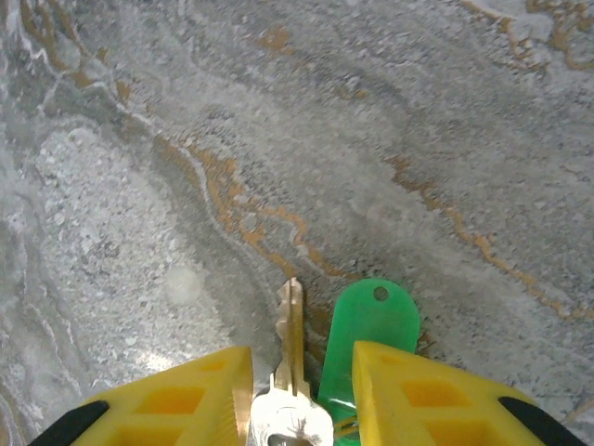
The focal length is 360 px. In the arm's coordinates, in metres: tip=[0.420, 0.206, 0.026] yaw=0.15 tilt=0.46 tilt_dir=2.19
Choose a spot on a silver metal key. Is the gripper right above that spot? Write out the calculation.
Silver metal key: at (285, 413)
Going straight down, the gripper lands at: (306, 352)
Offset right in the image ≈ -0.005 m
Offset up in the image ≈ -0.015 m
Image right, in the arm's axes = (cos(yaw), sin(yaw)) = (cos(0.15), sin(0.15)) = (0.989, 0.149)
Image up, in the arm's axes = (-sin(yaw), cos(yaw)) = (-0.149, 0.989)
Move = offset right × image right + offset up × image up = -0.005 × (0.989, 0.149) + (-0.015) × (-0.149, 0.989) = (-0.003, -0.016) m
Goal = tip + move = (0.420, 0.206) + (-0.003, -0.016) = (0.417, 0.190) m
Distance to move = √((-0.003)² + (-0.016)²) = 0.016 m
Lined up (within 0.02 m)? 0.016 < 0.02, so yes
